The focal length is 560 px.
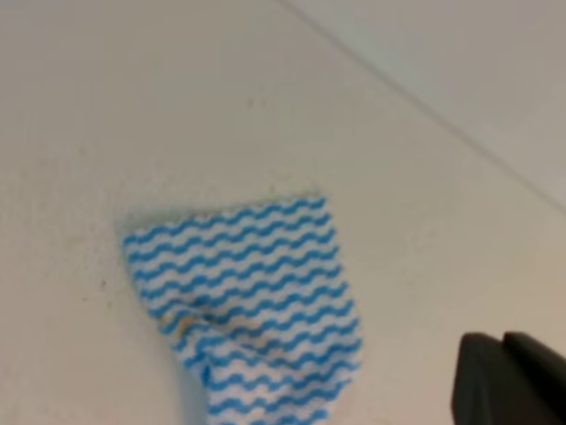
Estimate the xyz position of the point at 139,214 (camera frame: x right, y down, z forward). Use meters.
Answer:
(-0.107, 0.002, 0.412)

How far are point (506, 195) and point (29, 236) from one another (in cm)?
37.2

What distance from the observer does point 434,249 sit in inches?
17.46

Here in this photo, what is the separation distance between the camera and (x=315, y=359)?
40.2 cm

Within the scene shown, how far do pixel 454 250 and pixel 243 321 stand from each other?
0.584 ft

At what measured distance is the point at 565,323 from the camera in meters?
0.442

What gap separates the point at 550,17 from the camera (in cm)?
34.3

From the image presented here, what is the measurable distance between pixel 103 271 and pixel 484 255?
0.962ft

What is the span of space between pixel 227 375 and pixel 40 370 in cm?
12.9

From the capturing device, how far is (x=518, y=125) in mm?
428

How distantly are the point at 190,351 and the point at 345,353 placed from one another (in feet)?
0.370

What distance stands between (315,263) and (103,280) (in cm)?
15.6

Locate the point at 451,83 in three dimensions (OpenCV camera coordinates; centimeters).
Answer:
(12.9, -9.8, 43.7)

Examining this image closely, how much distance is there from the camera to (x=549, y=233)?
462 millimetres

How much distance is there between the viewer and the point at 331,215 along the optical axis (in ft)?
1.437

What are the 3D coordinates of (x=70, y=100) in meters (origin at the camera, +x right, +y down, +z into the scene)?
(-0.163, -0.086, 0.428)

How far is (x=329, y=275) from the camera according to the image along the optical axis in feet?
1.383

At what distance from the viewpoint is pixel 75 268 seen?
0.394 metres
